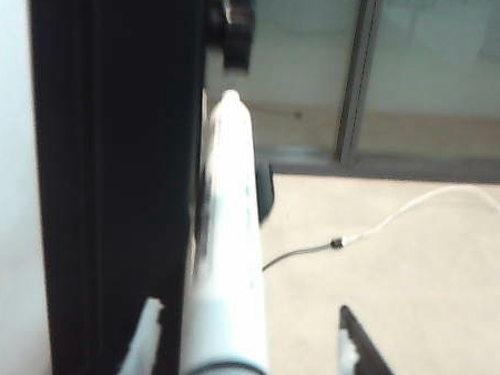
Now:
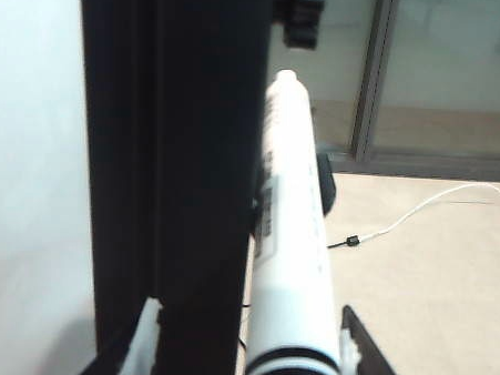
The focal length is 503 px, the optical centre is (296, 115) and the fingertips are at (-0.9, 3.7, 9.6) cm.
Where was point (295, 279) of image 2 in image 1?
[228, 296]
